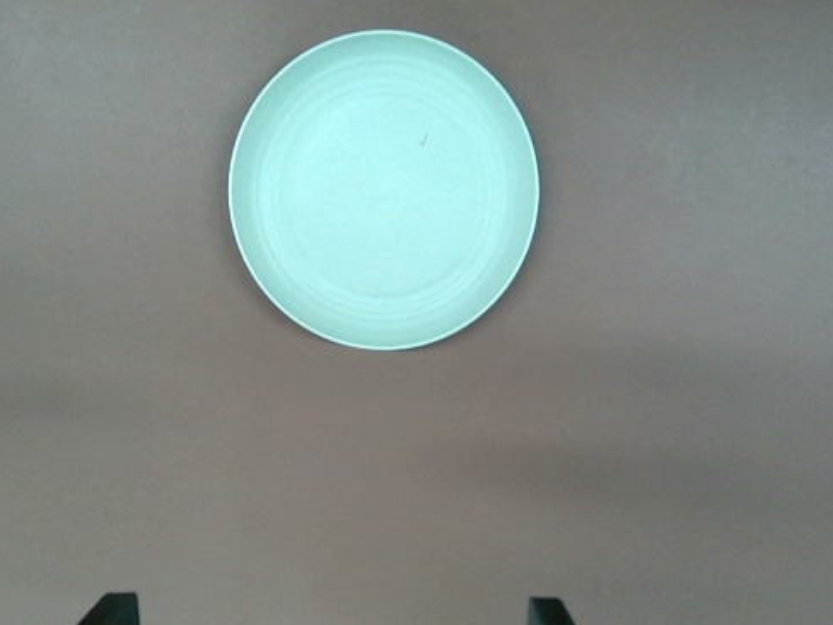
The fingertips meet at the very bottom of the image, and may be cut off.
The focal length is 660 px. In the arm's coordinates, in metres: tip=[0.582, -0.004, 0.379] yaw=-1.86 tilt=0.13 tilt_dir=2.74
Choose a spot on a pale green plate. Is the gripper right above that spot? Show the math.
Pale green plate: at (384, 188)
Spot straight below the gripper: (371, 334)
Error right in the image ≈ 0.013 m
Error up in the image ≈ 0.111 m
Image right, in the arm's axes = (cos(yaw), sin(yaw)) = (cos(-1.86), sin(-1.86)) = (-0.285, -0.958)
Image up, in the arm's axes = (-sin(yaw), cos(yaw)) = (0.958, -0.285)
Move = error right × image right + error up × image up = 0.013 × (-0.285, -0.958) + 0.111 × (0.958, -0.285) = (0.103, -0.044) m
Target = tip + move = (0.582, -0.004) + (0.103, -0.044) = (0.685, -0.048) m
Distance to move = √(0.103² + (-0.044)²) = 0.112 m
Lined up (within 0.02 m)? 0.112 ≥ 0.02, so no
